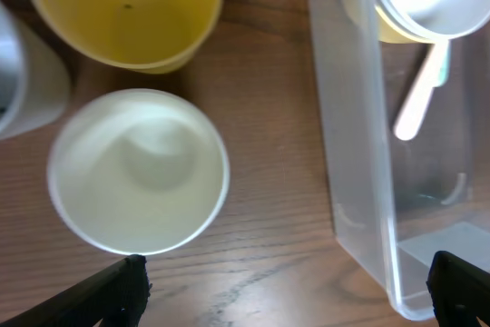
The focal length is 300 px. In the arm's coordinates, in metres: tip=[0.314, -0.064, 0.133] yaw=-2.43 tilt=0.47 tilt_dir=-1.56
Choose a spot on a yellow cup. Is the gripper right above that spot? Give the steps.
Yellow cup: at (142, 35)
Going straight down, the gripper lands at: (223, 189)
Gap right in the picture ≈ -0.055 m
Gap up in the picture ≈ 0.109 m
Picture right, in the arm's axes = (cos(yaw), sin(yaw)) = (cos(-2.43), sin(-2.43)) = (-0.757, -0.653)
Picture up, in the arm's axes = (-sin(yaw), cos(yaw)) = (0.653, -0.757)
Move = gap right × picture right + gap up × picture up = -0.055 × (-0.757, -0.653) + 0.109 × (0.653, -0.757) = (0.113, -0.047) m
Target = tip + move = (0.314, -0.064) + (0.113, -0.047) = (0.427, -0.111) m
Distance to move = √(0.113² + (-0.047)²) = 0.122 m
Lined up (within 0.02 m)? 0.122 ≥ 0.02, so no
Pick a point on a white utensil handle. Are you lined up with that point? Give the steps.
White utensil handle: at (414, 108)
Going straight down, the gripper lands at: (223, 189)
Gap right in the picture ≈ 0.168 m
Gap up in the picture ≈ 0.068 m
Picture right, in the arm's axes = (cos(yaw), sin(yaw)) = (cos(-2.43), sin(-2.43)) = (-0.757, -0.653)
Picture up, in the arm's axes = (-sin(yaw), cos(yaw)) = (0.653, -0.757)
Move = gap right × picture right + gap up × picture up = 0.168 × (-0.757, -0.653) + 0.068 × (0.653, -0.757) = (-0.083, -0.161) m
Target = tip + move = (0.314, -0.064) + (-0.083, -0.161) = (0.231, -0.225) m
Distance to move = √((-0.083)² + (-0.161)²) = 0.181 m
Lined up (within 0.02 m)? 0.181 ≥ 0.02, so no
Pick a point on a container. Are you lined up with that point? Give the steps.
Container: at (458, 191)
Going straight down, the gripper lands at: (223, 189)
Gap right in the picture ≈ 0.242 m
Gap up in the picture ≈ -0.013 m
Picture right, in the arm's axes = (cos(yaw), sin(yaw)) = (cos(-2.43), sin(-2.43)) = (-0.757, -0.653)
Picture up, in the arm's axes = (-sin(yaw), cos(yaw)) = (0.653, -0.757)
Move = gap right × picture right + gap up × picture up = 0.242 × (-0.757, -0.653) + (-0.013) × (0.653, -0.757) = (-0.192, -0.148) m
Target = tip + move = (0.314, -0.064) + (-0.192, -0.148) = (0.122, -0.212) m
Distance to move = √((-0.192)² + (-0.148)²) = 0.242 m
Lined up (within 0.02 m)? 0.242 ≥ 0.02, so no
